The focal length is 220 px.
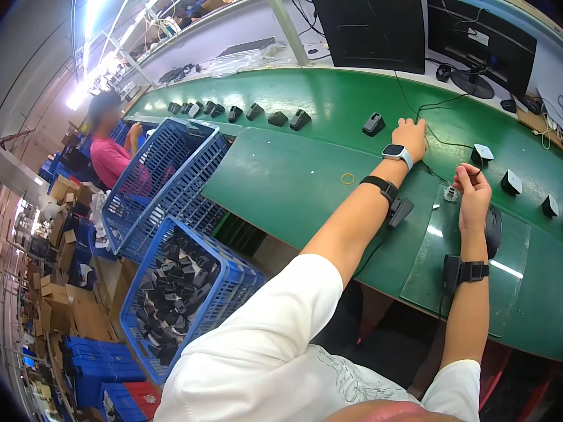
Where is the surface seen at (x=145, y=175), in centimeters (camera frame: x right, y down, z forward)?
(-78.0, -20.1, 104.5)

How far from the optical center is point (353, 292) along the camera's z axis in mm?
639

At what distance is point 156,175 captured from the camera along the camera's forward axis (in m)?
1.105

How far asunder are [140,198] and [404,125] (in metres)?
1.343

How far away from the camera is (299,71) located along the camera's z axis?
2.856 ft

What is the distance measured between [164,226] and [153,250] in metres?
0.112

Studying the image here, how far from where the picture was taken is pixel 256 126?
0.742 m

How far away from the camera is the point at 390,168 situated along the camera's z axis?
0.369 meters

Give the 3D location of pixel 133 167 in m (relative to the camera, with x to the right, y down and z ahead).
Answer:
(-0.811, -0.230, 0.960)

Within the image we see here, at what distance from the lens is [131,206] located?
107.4 cm

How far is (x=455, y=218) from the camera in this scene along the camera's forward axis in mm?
365

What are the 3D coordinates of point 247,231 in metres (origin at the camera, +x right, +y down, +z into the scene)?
(-0.193, 0.117, 1.233)

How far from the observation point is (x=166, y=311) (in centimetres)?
66.8

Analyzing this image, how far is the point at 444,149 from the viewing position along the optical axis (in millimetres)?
431

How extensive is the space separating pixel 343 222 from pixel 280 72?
0.978 metres

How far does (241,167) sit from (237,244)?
63.6cm

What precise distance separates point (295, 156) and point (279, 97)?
341 millimetres

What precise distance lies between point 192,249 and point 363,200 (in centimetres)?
62.4
